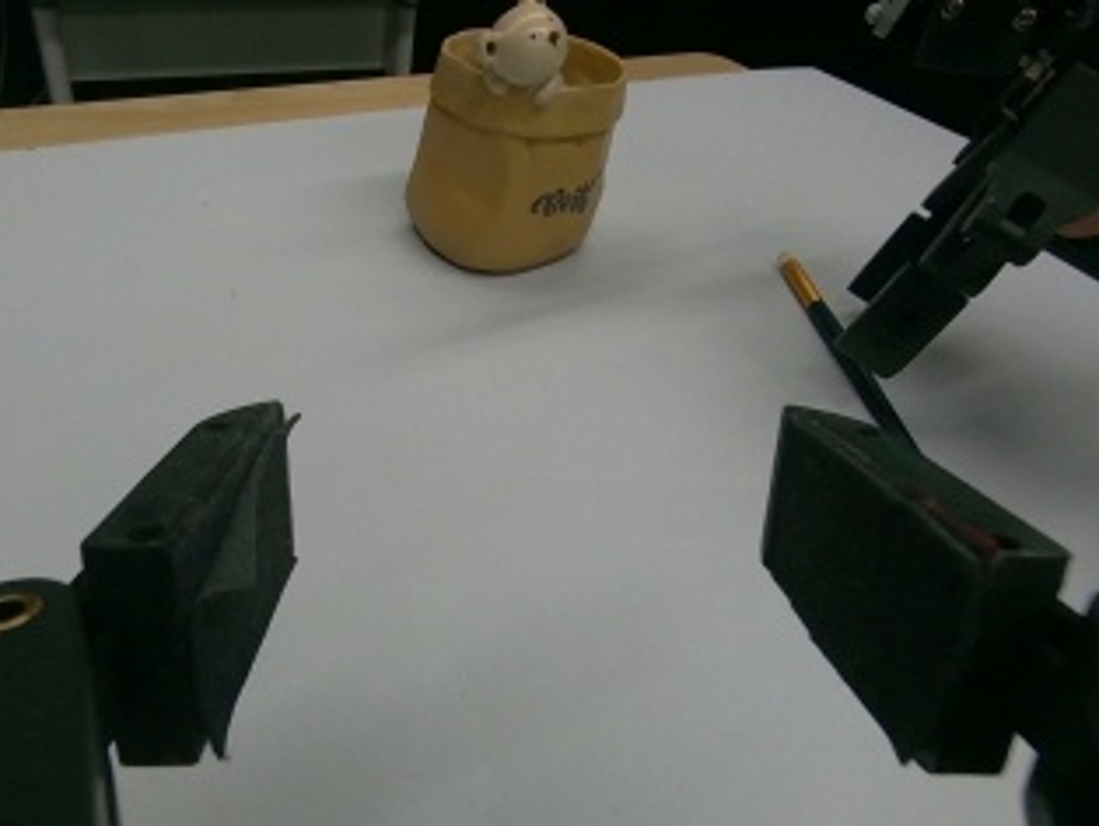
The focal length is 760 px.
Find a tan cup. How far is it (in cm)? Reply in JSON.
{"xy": [502, 190], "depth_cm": 29.6}
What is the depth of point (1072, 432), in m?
0.299
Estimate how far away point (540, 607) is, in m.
0.204
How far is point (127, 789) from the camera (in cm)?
15.6
